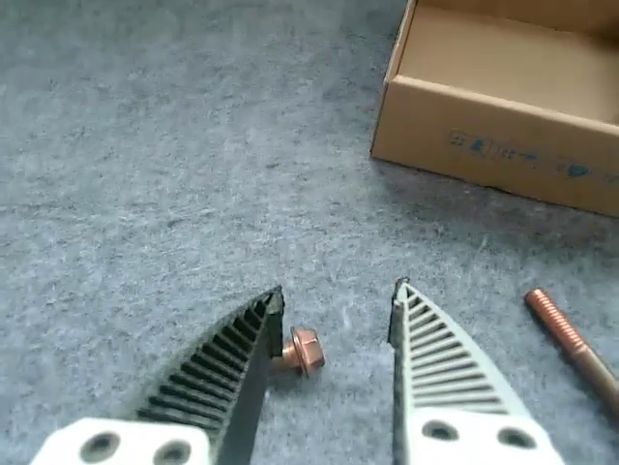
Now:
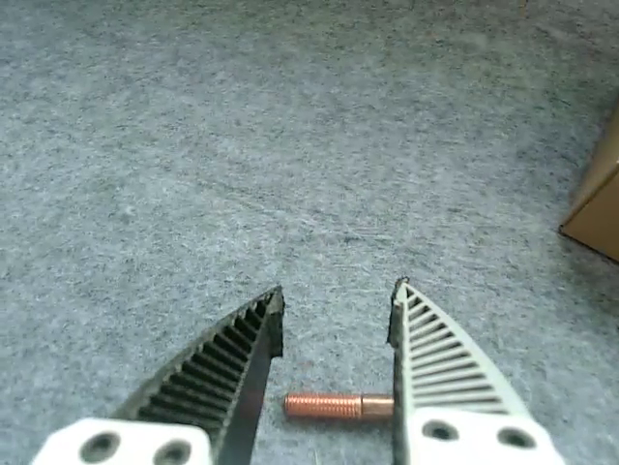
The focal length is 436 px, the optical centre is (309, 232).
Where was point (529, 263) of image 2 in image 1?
[349, 196]
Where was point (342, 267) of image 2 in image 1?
[170, 253]
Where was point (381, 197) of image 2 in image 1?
[198, 172]
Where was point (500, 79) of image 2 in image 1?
[297, 28]
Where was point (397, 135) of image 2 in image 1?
[204, 107]
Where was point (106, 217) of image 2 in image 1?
out of view
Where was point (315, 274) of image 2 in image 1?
[143, 268]
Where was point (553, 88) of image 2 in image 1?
[348, 25]
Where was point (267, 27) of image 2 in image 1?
[45, 28]
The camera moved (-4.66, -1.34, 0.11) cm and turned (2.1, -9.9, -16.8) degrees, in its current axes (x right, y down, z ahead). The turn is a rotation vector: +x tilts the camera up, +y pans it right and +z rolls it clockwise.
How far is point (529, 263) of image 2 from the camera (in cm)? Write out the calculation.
Match in image 1: (349, 196)
Lens distortion: small
Without the rotation = (349, 196) rotated by (-2.1, 9.9, 16.8) degrees = (432, 236)
Disparity in x = 432 - 529 = -97 px
Pixels from centre = 432 - 309 = 123 px
Depth = (focal length * move right - pixels from centre * move ahead) / disparity = (436 * (-4.66) - 123 * 0.11) / (-97) = (-2031.76 - 13.53) / (-97) = -2045.29 / (-97) = 21.1 cm
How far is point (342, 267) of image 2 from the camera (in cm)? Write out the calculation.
Match in image 1: (170, 253)
Lens distortion: small
Without the rotation = (170, 253) rotated by (-2.1, 9.9, 16.8) degrees = (246, 239)
Disparity in x = 246 - 342 = -96 px
Pixels from centre = 246 - 309 = -63 px
Depth = (focal length * move right - pixels from centre * move ahead) / disparity = (436 * (-4.66) - (-63) * 0.11) / (-96) = (-2031.76 - (-6.93)) / (-96) = -2024.83 / (-96) = 21.1 cm
